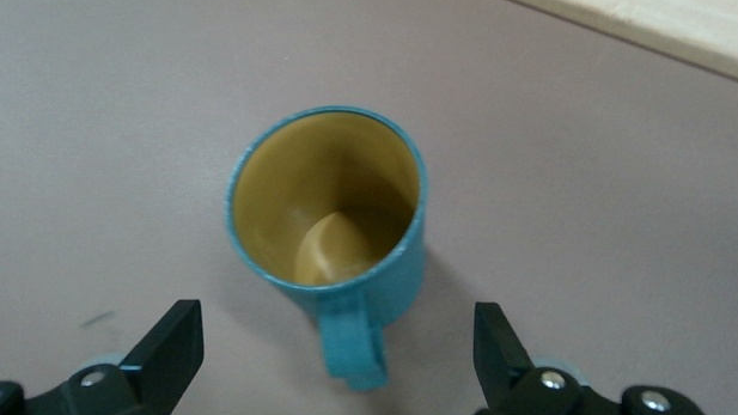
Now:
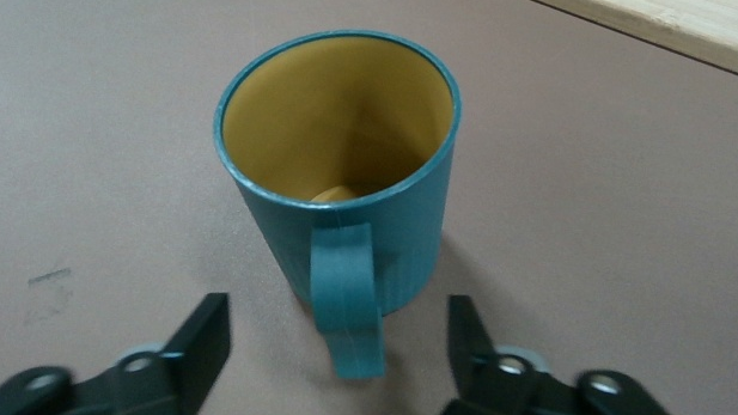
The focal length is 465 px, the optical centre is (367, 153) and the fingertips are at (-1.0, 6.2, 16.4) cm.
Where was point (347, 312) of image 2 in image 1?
[351, 364]
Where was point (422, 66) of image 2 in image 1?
[390, 134]
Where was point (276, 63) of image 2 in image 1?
[267, 146]
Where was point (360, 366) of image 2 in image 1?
[366, 384]
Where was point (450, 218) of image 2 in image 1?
[432, 232]
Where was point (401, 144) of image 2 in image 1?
[381, 179]
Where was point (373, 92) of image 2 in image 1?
[352, 149]
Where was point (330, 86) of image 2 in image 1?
[315, 150]
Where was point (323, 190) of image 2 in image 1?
[321, 218]
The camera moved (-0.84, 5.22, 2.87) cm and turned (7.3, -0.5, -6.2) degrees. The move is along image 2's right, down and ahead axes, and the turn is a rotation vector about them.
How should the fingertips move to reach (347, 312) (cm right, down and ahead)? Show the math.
Match in image 1: (351, 364)
Lens distortion: small
Without the rotation = (351, 364) rotated by (-7.3, 0.5, 6.2) degrees = (326, 437)
Shift in y = 437 - 312 = 125 px
Pixels from centre = 437 - 153 = 284 px
Depth = (focal length * move down - pixels from centre * move ahead) / shift = (465 * 5.22 - 284 * 2.87) / 125 = (2427.3 - 815.08) / 125 = 1612.22 / 125 = 12.9 cm
Right of the camera = (x - centre x) * depth / focal length = (347 - 367) * 12.9 / 465 = -0.6 cm
Down from the camera = (y - centre y) * depth / focal length = (312 - 153) * 12.9 / 465 = 4.4 cm
From the fingertips = (right, down, depth) - fingertips = (-0.6, 4.4, 12.9) - (-1.0, 6.2, 16.4) = (0.4, -1.8, -3.5) cm
Between the fingers? no
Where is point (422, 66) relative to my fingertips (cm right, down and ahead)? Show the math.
Match in image 1: (390, 134)
Lens distortion: small
Without the rotation = (390, 134) rotated by (-7.3, 0.5, 6.2) degrees = (393, 196)
Shift in y = 196 - 66 = 130 px
Pixels from centre = 196 - 153 = 43 px
Depth = (focal length * move down - pixels from centre * move ahead) / shift = (465 * 5.22 - 43 * 2.87) / 130 = (2427.3 - 123.41) / 130 = 2303.89 / 130 = 17.7 cm
Right of the camera = (x - centre x) * depth / focal length = (422 - 367) * 17.7 / 465 = 2.1 cm
Down from the camera = (y - centre y) * depth / focal length = (66 - 153) * 17.7 / 465 = -3.3 cm
From the fingertips = (right, down, depth) - fingertips = (2.1, -3.3, 17.7) - (-1.0, 6.2, 16.4) = (3.1, -9.5, 1.3) cm
Between the fingers? no
